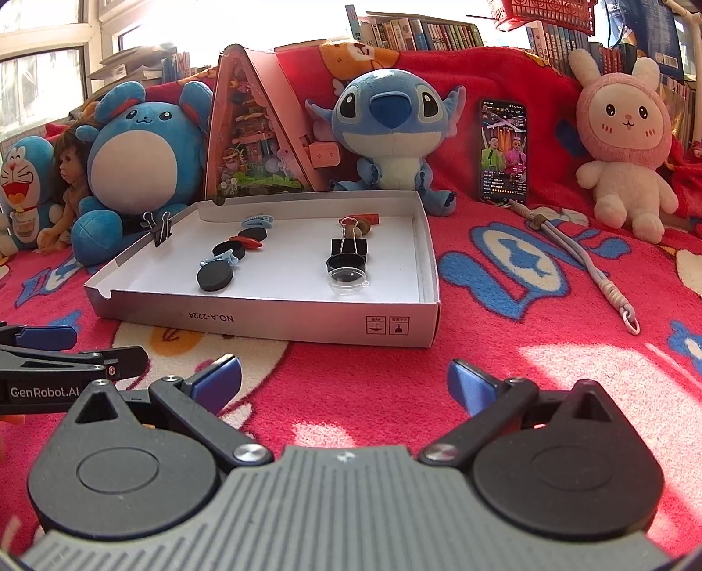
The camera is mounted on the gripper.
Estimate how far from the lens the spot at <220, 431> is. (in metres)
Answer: 0.062 m from the camera.
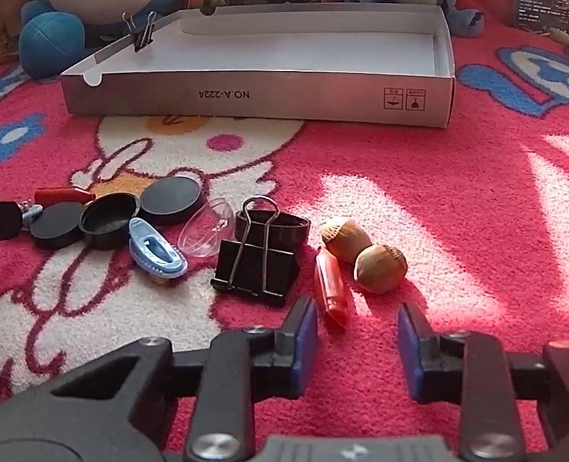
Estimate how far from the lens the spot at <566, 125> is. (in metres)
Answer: 0.280 m from the camera.
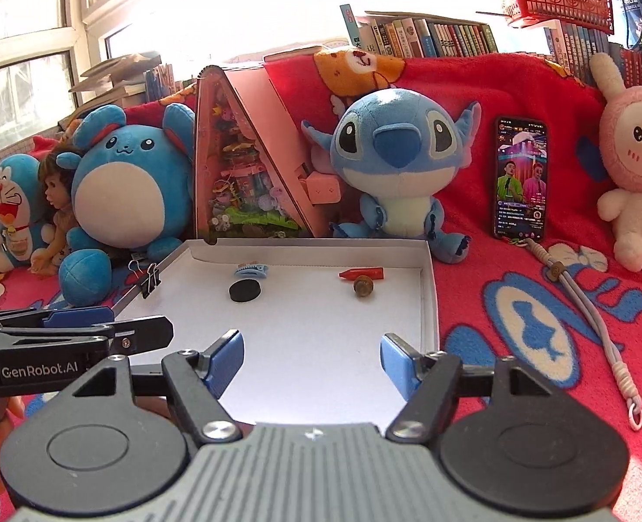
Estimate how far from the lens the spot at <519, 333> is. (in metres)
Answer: 0.237 m from the camera.
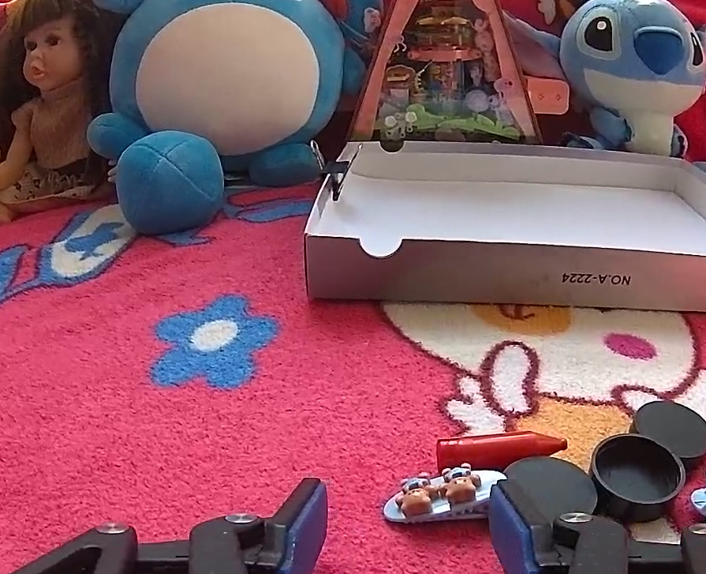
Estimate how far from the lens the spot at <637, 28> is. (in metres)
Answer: 0.429 m from the camera.
